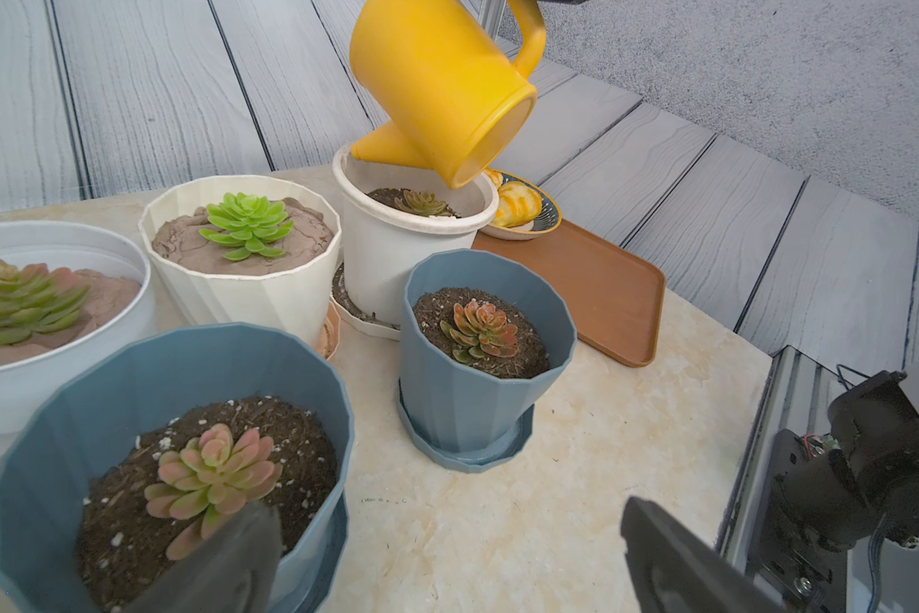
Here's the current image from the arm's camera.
**does the tool need to go right to center on the succulent near 218,476
(yes/no)**
no

**does the tool need to go right to center on the yellow watering can
(yes/no)**
yes

**does the tool need to go right to center on the blue pot near 192,367
(yes/no)**
no

**does the tool need to go right to center on the white pot near 391,240
(yes/no)**
no

